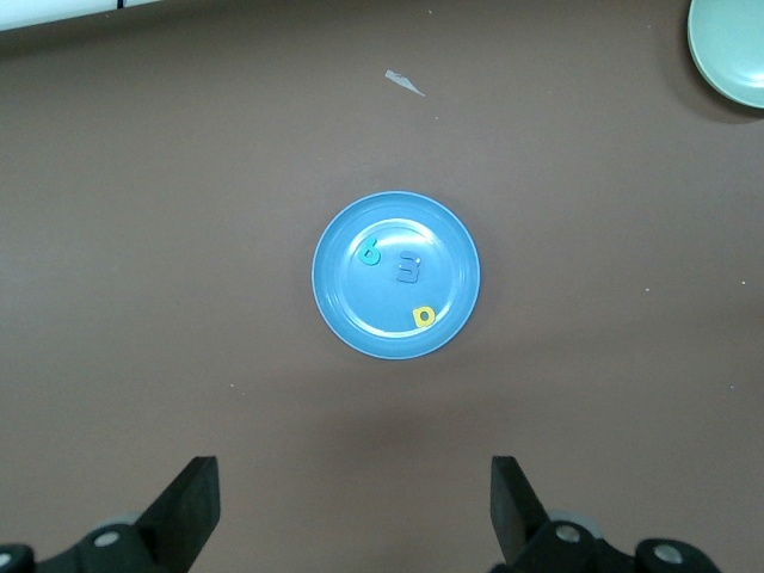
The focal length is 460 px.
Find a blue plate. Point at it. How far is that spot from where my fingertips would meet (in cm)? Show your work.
Where the fingertips would meet: pixel (356, 466), depth ~ 16.4 cm
Blue plate: pixel (331, 288), depth ~ 55.6 cm
Ahead = object depth - fingertip depth = 55.6 - 16.4 = 39.2 cm
Right of the fingertips ~ -5.5 cm
Down from the fingertips ~ -6.6 cm
Total distance = sqrt(ahead**2 + right**2 + down**2) = sqrt(39.2**2 + (-5.5)**2 + (-6.6)**2) = 40.1 cm
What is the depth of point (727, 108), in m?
0.543
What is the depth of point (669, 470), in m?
0.568
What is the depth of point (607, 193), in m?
0.554
